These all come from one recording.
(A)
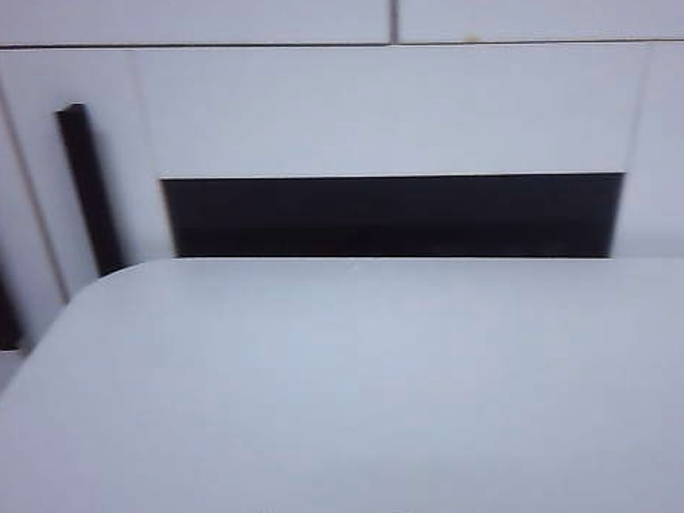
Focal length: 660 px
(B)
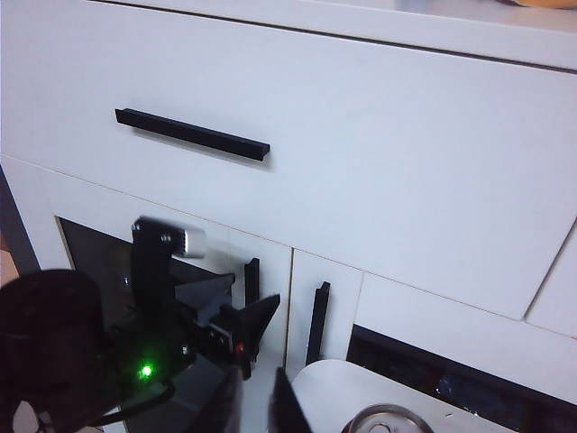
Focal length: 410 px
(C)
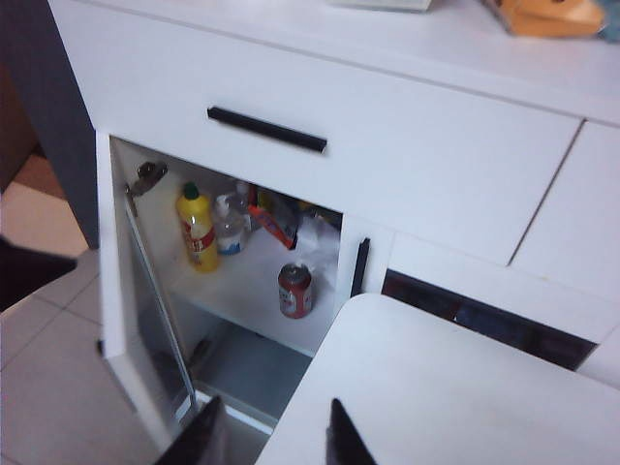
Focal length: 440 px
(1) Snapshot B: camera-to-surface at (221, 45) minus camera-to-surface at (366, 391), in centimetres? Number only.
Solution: -8.9
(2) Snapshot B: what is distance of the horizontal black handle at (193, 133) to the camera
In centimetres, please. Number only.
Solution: 35.1
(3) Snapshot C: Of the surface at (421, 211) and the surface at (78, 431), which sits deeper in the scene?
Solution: surface at (78, 431)
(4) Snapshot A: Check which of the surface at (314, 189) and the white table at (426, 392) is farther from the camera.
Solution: surface at (314, 189)
